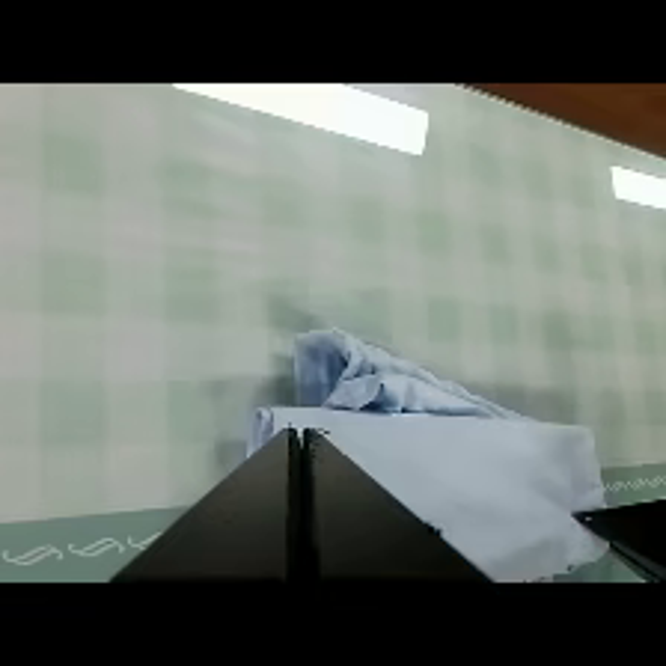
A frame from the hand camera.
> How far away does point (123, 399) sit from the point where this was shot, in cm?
The camera is 43 cm from point (123, 399).
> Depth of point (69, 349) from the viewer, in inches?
Looks like 16 in.
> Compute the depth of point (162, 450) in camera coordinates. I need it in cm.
About 44 cm.
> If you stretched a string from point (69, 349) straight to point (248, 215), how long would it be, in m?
0.16 m
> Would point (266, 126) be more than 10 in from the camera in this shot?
yes
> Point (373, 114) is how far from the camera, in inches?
The depth is 23 in.
